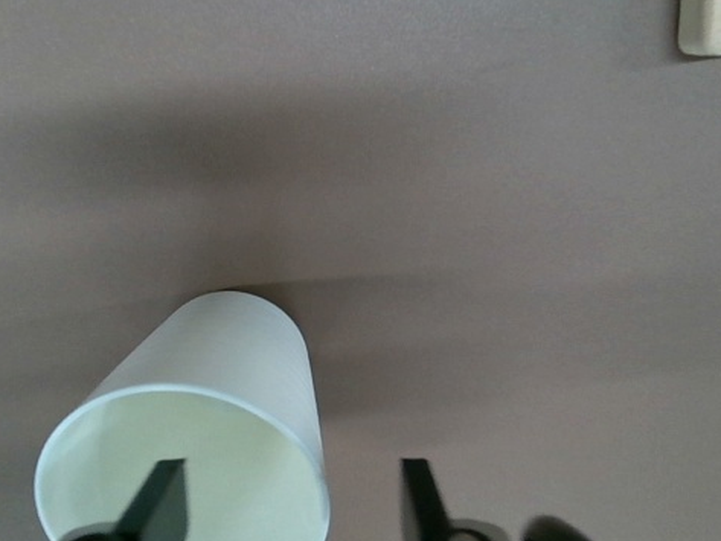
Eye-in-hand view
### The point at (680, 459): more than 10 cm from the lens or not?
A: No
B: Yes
B

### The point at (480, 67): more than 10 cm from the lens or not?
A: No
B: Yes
B

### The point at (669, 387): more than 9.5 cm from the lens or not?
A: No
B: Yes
B

